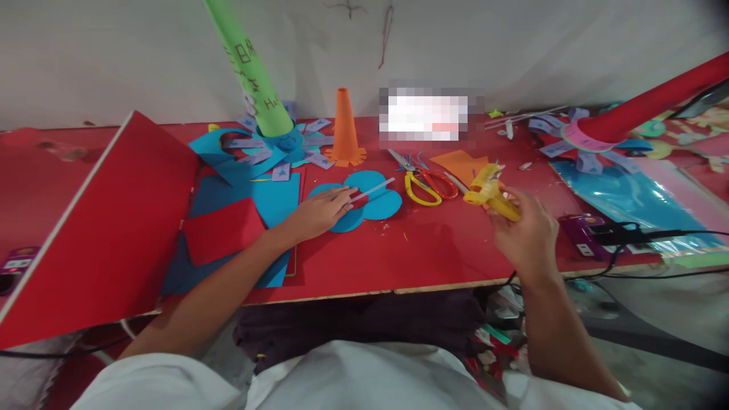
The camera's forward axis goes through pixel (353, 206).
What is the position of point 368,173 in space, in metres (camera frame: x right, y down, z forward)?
(0.032, -0.095, 0.389)

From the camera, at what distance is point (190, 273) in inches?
12.07

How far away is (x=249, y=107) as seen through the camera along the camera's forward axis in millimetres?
326

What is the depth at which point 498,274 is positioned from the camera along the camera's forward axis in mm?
329

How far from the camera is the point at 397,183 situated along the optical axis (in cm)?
40.3

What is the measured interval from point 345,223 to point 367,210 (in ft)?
0.182

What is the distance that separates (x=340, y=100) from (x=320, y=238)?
301 mm

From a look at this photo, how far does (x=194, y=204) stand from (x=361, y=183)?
1.157 ft

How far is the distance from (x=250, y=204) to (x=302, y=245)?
0.162 metres

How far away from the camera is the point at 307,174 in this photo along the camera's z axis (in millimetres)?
411

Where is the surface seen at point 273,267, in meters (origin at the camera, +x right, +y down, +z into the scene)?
(-0.132, 0.131, 0.297)

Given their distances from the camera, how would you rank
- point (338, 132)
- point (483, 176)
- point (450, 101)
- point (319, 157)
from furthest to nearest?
point (450, 101) → point (319, 157) → point (338, 132) → point (483, 176)

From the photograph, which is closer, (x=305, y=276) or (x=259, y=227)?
(x=305, y=276)

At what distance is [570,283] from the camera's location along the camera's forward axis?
103.9 centimetres

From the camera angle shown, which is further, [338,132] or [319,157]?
[319,157]

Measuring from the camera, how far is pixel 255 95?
0.301 meters

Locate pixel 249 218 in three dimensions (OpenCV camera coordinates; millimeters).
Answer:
(-206, 30, 358)

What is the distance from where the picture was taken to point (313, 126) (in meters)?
0.476

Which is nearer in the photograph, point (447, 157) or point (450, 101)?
point (447, 157)

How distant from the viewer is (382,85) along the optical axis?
0.409 m

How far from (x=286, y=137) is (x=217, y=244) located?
31.8cm

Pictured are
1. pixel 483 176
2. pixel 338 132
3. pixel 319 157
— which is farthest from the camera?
pixel 319 157

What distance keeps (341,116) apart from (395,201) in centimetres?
21.5
